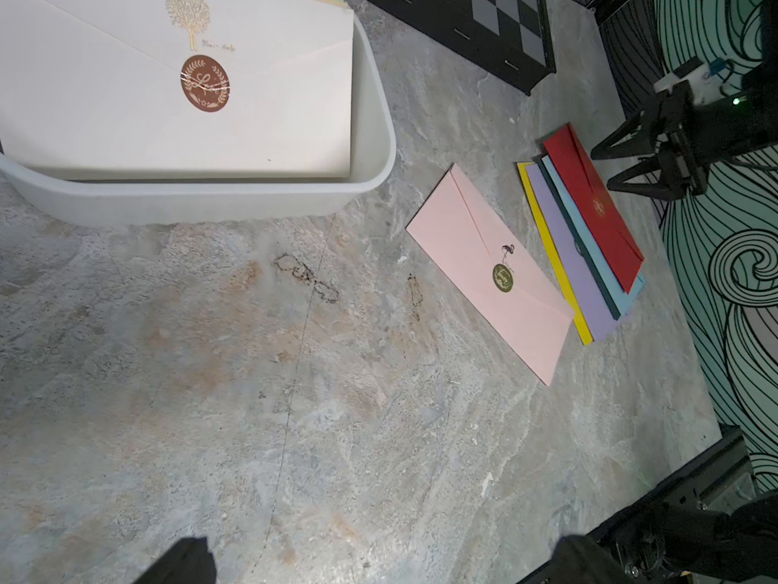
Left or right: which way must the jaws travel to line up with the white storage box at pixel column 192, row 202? left
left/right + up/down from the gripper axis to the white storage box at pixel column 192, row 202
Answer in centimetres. 11.3 centimetres to the left; 4.4 centimetres up
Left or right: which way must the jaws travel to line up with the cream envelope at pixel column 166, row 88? left
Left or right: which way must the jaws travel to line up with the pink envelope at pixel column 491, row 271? right
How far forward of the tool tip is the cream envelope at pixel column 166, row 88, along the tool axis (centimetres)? 21.4 centimetres
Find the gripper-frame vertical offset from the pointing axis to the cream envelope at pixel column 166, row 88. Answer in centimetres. 10.0 centimetres up
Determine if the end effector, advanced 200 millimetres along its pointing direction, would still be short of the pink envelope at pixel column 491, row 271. yes
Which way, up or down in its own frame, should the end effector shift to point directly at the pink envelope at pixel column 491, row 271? down
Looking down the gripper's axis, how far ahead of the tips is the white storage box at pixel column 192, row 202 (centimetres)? 17.9 centimetres
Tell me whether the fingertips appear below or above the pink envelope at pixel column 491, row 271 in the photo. below
